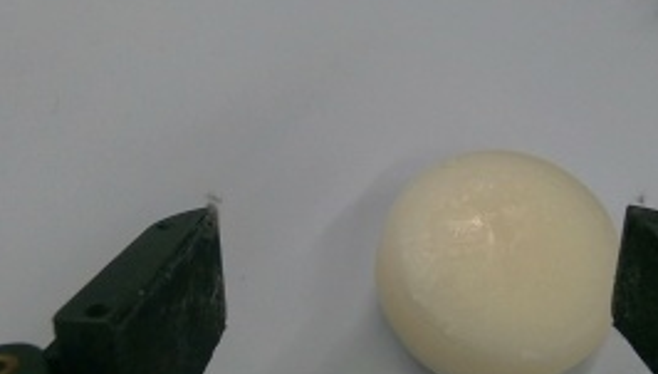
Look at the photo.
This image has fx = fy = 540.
Query: Which one is deeper in the image, the spot at column 468, row 258 or the spot at column 45, row 152? Format: JSON
Result: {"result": "spot at column 45, row 152"}
Query: Which one is deeper in the image, the spot at column 483, row 362 or the spot at column 347, row 305? Format: JSON
Result: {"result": "spot at column 347, row 305"}
Query: Which one is deeper in the image, the spot at column 159, row 68 or the spot at column 587, row 340? Format: JSON
Result: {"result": "spot at column 159, row 68"}
